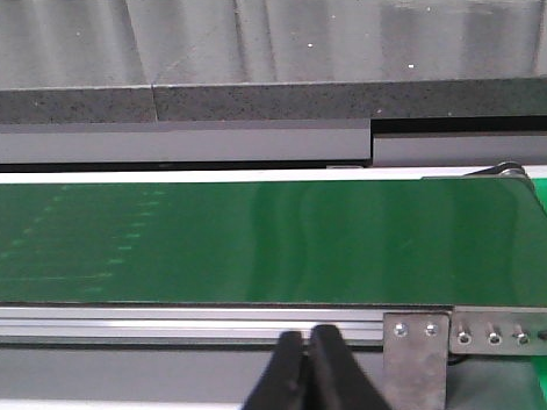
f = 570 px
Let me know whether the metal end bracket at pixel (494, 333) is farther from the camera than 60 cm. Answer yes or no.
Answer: no
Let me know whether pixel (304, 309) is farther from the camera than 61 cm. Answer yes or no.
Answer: no
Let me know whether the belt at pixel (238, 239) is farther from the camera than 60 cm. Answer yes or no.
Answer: no
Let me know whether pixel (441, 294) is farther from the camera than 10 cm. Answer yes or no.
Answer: yes
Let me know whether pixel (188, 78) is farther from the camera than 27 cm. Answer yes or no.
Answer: yes
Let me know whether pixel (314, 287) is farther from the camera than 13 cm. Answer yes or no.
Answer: yes
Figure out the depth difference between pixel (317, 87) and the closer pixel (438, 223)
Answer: 20.7 cm
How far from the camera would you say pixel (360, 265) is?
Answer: 32.5 cm
